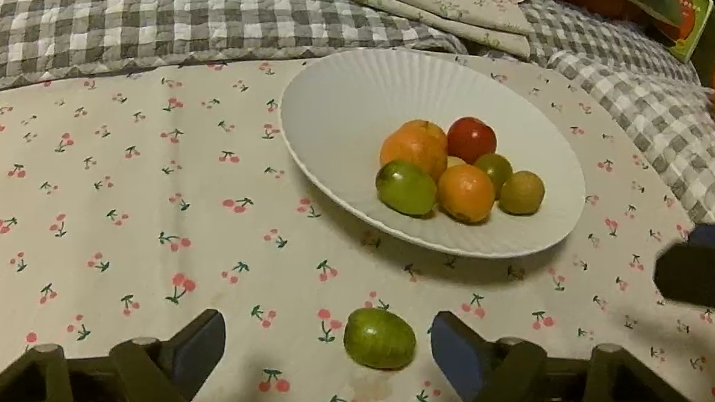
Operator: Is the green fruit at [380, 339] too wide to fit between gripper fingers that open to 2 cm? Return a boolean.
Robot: true
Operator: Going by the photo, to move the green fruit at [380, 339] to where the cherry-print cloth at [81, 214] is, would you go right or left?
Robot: left
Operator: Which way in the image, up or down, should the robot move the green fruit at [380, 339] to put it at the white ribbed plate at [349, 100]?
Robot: up
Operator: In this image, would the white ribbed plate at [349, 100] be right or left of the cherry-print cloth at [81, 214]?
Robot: right
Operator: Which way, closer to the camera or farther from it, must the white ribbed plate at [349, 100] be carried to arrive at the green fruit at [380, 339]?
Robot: closer
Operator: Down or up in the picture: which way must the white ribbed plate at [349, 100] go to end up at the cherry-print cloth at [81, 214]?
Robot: down
